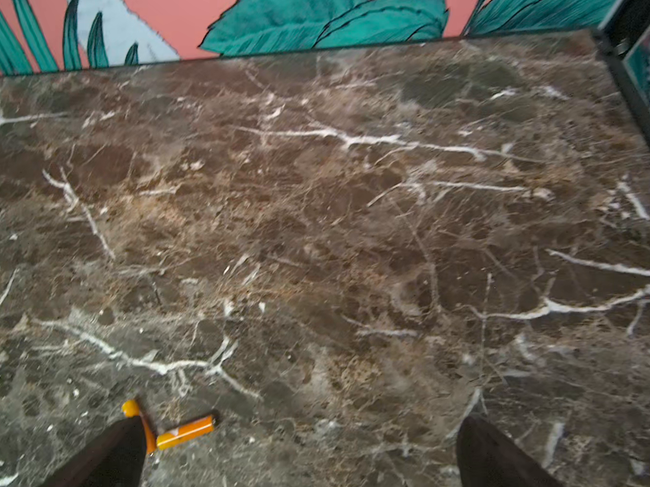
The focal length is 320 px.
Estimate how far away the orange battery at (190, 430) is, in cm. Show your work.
Actual span ≈ 4.5 cm
Opposite edges: (156, 444), (215, 421)
Span in pixels = sqrt((215 - 156)^2 + (444 - 421)^2) = 63 px
Distance from the camera = focal length * actual span / span in pixels = 320 * 4.5 / 63 = 22.9 cm
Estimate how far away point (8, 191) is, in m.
0.382
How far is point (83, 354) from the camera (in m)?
0.287
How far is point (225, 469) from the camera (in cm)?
23.7
